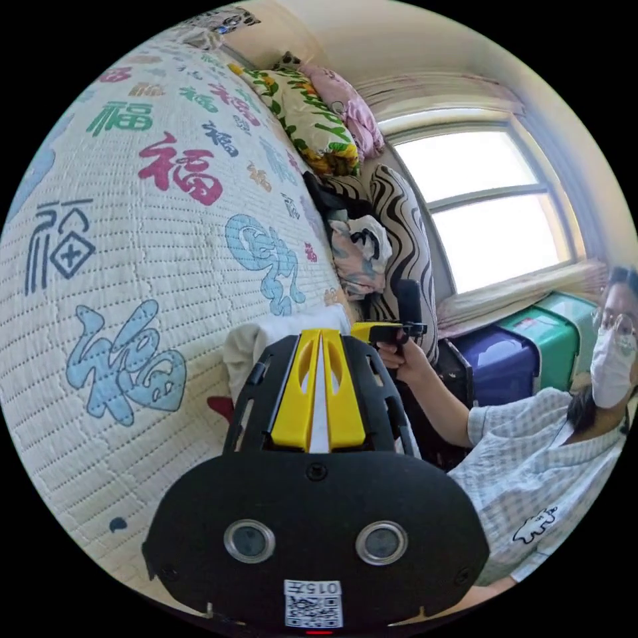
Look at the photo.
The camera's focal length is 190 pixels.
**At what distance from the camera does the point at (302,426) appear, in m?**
Estimated at 0.064 m.

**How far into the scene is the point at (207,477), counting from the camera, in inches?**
It's roughly 1.6 in from the lens.

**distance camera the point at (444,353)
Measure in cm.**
78.0 cm.

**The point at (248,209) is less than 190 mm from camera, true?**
No.

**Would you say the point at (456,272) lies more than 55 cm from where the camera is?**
Yes.

